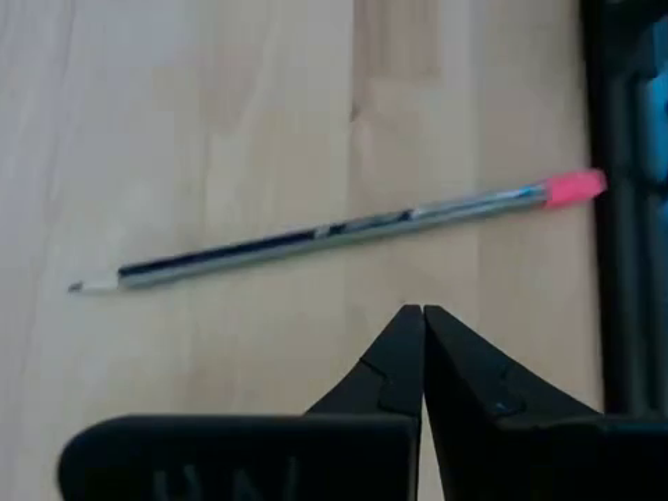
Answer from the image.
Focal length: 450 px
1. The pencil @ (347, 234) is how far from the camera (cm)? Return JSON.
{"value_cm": 15.4}
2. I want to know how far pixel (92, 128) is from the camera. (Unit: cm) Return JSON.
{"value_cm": 15.4}
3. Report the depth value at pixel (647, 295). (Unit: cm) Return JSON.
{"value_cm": 15.7}
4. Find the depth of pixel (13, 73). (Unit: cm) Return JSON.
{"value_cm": 15.5}
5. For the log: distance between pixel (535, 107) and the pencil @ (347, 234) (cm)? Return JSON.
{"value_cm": 9.2}
